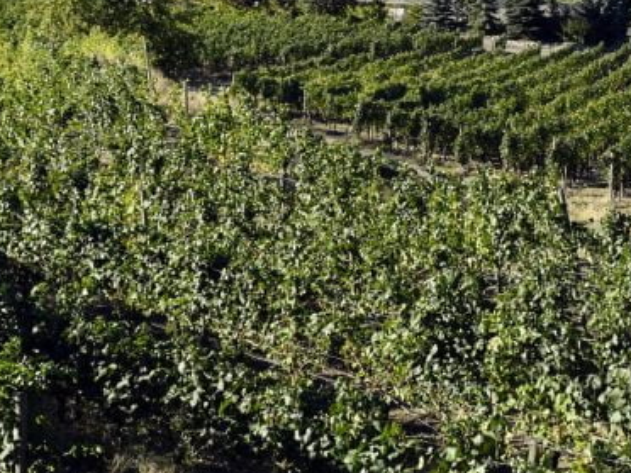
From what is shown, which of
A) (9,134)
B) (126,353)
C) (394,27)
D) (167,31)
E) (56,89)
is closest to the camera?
(126,353)

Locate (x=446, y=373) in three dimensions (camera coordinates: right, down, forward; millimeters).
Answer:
(1548, 1617, 14106)

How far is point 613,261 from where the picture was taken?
18.4 meters

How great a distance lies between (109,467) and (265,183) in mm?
11328

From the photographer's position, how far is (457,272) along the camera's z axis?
16.5 metres

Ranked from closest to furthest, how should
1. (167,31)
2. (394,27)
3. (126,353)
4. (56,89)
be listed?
1. (126,353)
2. (56,89)
3. (167,31)
4. (394,27)

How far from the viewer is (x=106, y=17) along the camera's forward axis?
50.4m

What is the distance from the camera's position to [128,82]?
40.4 m

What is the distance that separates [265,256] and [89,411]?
3.30 metres

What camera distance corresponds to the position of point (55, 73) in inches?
1586

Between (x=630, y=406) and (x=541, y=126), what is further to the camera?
(x=541, y=126)

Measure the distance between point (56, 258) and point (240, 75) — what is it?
29653 mm

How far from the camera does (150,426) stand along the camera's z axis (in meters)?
15.3

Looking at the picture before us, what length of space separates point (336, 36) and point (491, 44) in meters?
9.16

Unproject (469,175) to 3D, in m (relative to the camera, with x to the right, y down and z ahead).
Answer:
(4.66, -1.86, 36.31)

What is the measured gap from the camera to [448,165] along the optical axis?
3866 centimetres

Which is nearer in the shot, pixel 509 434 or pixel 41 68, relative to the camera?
pixel 509 434

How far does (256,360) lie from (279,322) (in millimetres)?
837

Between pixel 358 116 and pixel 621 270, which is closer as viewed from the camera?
pixel 621 270

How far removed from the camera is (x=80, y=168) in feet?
85.3

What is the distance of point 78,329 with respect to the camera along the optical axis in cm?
1501

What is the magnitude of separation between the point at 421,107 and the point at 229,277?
24664mm

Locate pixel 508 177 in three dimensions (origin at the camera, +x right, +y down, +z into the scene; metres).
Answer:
(4.67, -1.44, 28.88)
